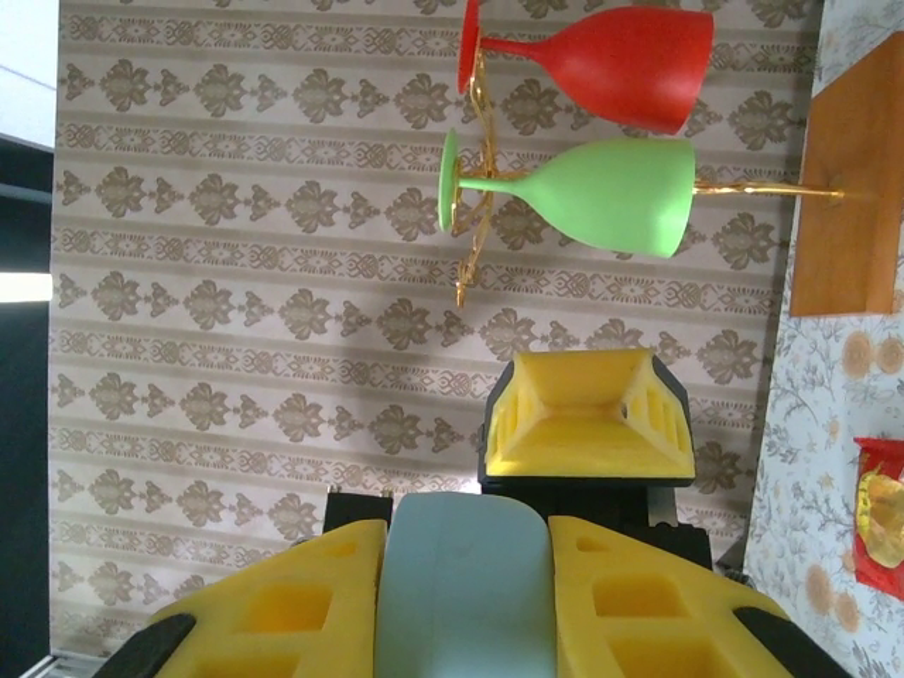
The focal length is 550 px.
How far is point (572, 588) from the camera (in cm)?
6.8
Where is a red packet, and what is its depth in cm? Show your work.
Location: (880, 476)
Edges: (878, 439), (878, 589)
Size in pixels = 589 - 439 = 150 px
Physical size ≈ 10.4 cm
Distance = focal length × physical size / size in pixels = 550 × 10.4 / 150 = 38.1 cm
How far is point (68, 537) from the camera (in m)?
0.819
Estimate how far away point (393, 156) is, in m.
0.707
